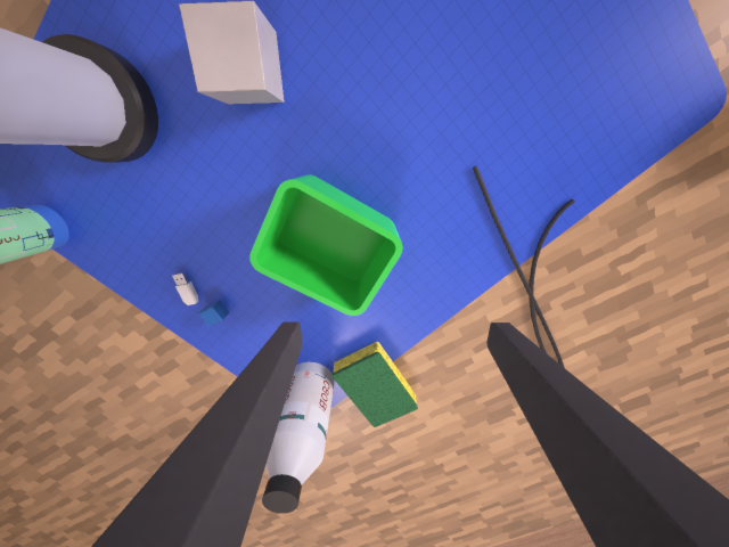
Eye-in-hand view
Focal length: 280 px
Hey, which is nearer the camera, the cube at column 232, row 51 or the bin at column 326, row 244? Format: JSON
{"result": "cube"}
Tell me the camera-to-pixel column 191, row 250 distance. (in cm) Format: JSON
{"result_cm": 29.3}
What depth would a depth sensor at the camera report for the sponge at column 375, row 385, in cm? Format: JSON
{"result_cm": 32.8}
